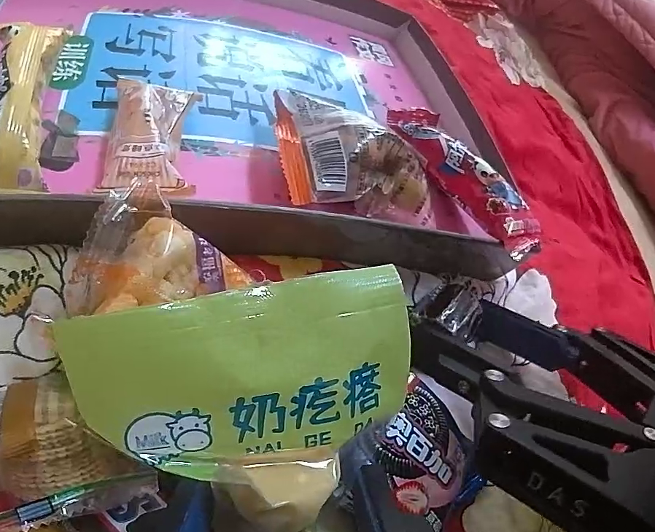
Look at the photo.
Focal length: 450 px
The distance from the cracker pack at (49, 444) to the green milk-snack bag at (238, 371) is 4.9 cm.
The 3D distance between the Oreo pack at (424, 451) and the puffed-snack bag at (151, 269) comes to 10.5 cm.
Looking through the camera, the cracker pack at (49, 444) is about 8.2 cm away.
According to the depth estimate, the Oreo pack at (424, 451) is 14.1 cm from the camera.
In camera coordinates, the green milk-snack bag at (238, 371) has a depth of 8.8 cm.
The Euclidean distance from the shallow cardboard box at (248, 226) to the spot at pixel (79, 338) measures 8.2 cm.
